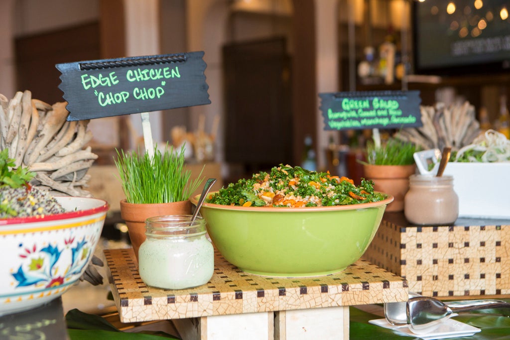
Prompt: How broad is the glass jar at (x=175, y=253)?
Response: 10 cm.

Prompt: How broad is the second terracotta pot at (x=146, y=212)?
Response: 10 cm.

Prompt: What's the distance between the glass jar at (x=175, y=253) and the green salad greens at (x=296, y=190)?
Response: 21 cm.

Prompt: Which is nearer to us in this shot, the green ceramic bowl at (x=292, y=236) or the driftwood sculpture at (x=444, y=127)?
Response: The green ceramic bowl.

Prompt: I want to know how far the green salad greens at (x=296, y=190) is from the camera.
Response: 130 cm.

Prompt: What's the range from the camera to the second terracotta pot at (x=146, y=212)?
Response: 135 cm.

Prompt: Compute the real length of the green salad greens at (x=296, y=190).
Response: 26 cm.

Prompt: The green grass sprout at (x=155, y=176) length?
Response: 13 cm.

